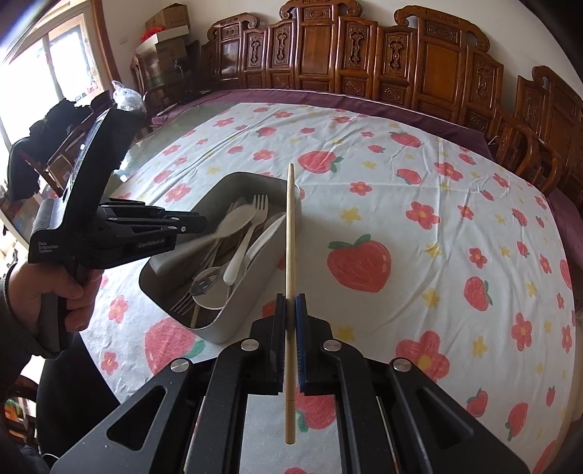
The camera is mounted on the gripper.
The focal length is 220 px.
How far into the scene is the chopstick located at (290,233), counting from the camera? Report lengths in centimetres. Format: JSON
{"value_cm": 14.7}
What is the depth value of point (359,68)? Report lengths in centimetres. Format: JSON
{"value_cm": 88.9}
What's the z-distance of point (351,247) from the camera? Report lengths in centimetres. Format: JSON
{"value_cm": 27.6}
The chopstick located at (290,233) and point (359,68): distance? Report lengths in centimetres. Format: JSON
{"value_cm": 126.0}
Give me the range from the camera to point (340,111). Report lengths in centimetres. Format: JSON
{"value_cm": 55.8}
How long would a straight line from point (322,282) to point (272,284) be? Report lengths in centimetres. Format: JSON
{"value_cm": 5.7}
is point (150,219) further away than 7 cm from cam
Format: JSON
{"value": true}
